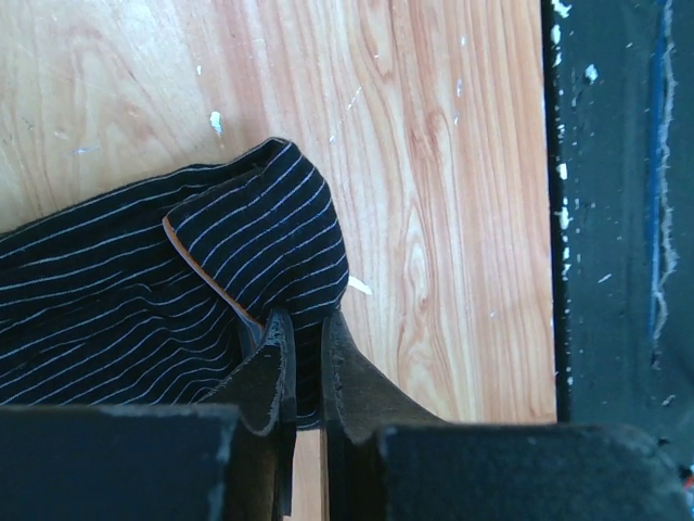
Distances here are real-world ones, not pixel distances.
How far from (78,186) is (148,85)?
36 mm

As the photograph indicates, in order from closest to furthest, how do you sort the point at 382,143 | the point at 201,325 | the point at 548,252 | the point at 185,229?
the point at 185,229, the point at 201,325, the point at 382,143, the point at 548,252

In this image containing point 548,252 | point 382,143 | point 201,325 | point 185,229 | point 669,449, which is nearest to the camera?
point 185,229

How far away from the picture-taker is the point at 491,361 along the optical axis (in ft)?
0.77

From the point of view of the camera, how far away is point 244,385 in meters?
0.09

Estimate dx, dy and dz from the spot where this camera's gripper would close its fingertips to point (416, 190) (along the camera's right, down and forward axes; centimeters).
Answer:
(3.9, -4.6, 3.7)

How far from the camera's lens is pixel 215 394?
0.08 meters

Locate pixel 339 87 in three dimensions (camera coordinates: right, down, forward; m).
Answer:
(-0.003, -0.059, 0.160)

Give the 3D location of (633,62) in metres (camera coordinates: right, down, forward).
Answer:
(0.130, -0.090, 0.223)

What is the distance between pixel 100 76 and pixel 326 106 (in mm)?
70

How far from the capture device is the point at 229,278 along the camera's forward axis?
0.13 metres

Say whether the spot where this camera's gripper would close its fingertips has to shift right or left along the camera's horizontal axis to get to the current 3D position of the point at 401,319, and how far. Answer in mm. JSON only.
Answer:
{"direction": "right", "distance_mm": 35}

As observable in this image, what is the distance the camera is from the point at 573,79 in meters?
0.21

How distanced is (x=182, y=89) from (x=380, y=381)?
0.10 m

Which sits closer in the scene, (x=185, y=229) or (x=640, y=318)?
(x=185, y=229)

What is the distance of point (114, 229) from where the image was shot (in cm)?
13.1

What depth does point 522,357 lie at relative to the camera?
0.24 meters

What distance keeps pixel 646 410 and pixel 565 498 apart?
1.115 feet

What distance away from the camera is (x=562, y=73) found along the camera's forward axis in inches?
8.09

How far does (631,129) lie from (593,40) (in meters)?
0.05

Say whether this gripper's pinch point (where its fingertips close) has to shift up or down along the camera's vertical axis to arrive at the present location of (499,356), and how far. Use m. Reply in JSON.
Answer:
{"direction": "down", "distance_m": 0.028}

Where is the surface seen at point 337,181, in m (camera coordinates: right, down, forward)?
(-0.004, -0.028, 0.168)

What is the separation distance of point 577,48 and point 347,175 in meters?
0.12

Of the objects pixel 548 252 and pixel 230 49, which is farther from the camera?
pixel 548 252

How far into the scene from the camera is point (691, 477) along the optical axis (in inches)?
14.15

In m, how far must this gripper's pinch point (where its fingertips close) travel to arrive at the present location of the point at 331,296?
0.01

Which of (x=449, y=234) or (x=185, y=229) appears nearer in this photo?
(x=185, y=229)
